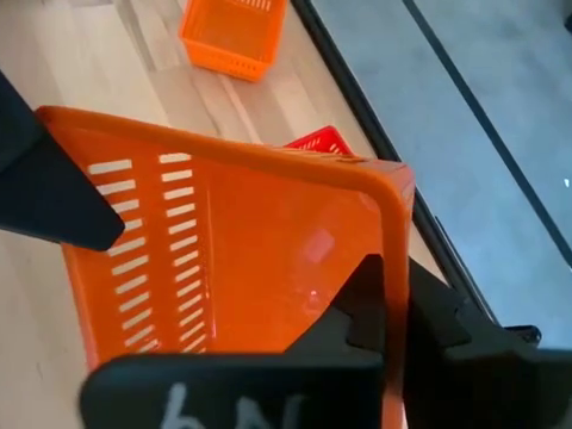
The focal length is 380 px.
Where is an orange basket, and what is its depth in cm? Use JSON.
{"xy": [229, 28], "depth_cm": 52.5}
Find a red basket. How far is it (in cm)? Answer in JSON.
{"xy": [324, 141], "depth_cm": 46.7}
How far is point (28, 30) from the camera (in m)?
0.43
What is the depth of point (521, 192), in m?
1.70
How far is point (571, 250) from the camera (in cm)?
168.7
